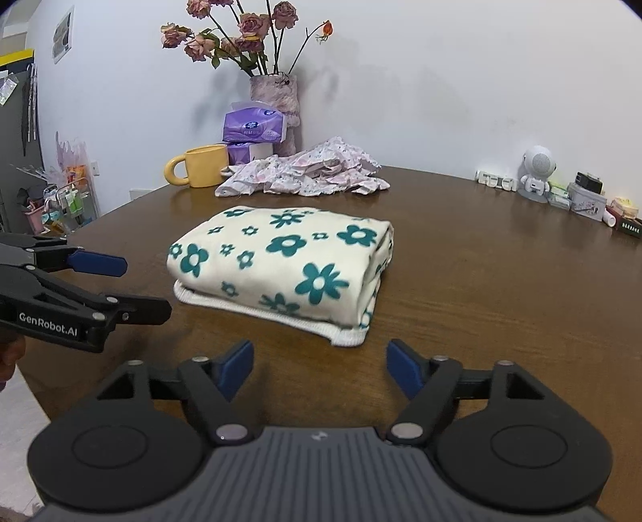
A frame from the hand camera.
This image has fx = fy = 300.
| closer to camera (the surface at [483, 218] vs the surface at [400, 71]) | surface at [483, 218] |
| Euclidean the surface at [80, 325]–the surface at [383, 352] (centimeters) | 19.1 |
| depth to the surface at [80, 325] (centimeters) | 11.3 |
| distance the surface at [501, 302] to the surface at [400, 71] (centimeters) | 64.6 |
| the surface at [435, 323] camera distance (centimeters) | 23.0 |
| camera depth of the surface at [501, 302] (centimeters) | 25.0 |
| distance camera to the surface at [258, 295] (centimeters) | 22.0 |
